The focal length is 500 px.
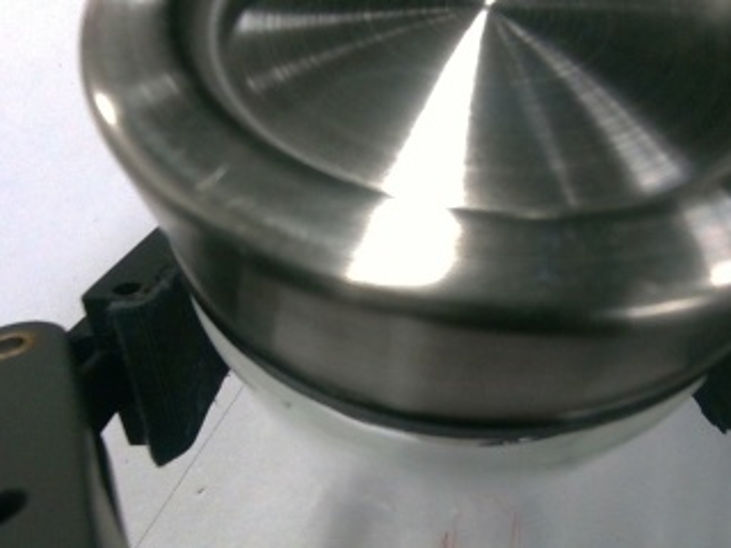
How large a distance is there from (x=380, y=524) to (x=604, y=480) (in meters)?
0.083

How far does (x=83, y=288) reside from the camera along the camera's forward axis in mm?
223

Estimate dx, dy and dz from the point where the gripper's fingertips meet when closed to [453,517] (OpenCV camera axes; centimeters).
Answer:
(1.7, 9.0, 6.4)

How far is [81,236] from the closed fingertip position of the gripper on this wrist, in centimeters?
19.4

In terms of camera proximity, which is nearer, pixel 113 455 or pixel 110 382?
pixel 110 382

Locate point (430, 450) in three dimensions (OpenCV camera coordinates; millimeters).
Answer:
(10, 26, 71)

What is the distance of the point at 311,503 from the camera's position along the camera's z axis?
17.5cm

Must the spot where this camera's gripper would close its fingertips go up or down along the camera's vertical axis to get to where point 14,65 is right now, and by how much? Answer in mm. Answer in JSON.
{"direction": "up", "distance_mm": 115}

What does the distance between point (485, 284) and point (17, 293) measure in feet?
0.771

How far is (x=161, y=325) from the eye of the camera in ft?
0.257

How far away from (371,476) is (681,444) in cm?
12.0

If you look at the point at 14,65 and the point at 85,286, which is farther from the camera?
the point at 14,65

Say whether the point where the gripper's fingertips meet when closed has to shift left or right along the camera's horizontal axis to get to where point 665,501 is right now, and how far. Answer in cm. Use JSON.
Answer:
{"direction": "right", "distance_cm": 9.5}

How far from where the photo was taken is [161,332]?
0.257ft

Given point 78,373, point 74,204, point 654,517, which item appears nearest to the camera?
point 78,373

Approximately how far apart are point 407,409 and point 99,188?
237 millimetres

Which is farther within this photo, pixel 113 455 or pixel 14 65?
pixel 14 65

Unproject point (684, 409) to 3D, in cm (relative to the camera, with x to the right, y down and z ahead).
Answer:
(12.8, 5.5, 18.7)

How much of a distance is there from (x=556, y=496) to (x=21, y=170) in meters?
0.285

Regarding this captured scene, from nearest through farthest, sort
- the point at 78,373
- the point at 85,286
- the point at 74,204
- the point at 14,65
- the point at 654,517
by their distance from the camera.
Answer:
the point at 78,373 < the point at 654,517 < the point at 85,286 < the point at 74,204 < the point at 14,65

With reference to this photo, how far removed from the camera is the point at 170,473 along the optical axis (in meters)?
0.182

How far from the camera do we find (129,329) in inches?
2.97

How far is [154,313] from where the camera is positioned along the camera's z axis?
77mm

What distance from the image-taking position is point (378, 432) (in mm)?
71

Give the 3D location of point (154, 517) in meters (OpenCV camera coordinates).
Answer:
(-0.072, 0.083, 0.175)

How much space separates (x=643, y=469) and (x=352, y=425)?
157 millimetres

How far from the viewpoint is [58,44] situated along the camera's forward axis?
1.021 feet
